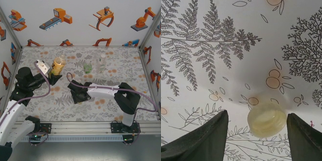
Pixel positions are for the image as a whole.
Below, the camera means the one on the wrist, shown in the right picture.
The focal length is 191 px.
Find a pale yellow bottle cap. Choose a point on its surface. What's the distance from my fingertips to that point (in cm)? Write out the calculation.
Where the fingertips would meet: at (256, 115), depth ≈ 14.9 cm
Pale yellow bottle cap: at (267, 119), depth ≈ 15.1 cm
Ahead = object depth - fingertip depth = 15.1 - 14.9 = 0.2 cm
Right of the fingertips ≈ 0.8 cm
Down from the fingertips ≈ 0.3 cm
Total distance = sqrt(ahead^2 + right^2 + down^2) = sqrt(0.2^2 + 0.8^2 + 0.3^2) = 0.9 cm
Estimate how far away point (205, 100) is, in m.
0.165
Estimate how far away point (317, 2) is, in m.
0.115
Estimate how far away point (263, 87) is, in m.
0.151
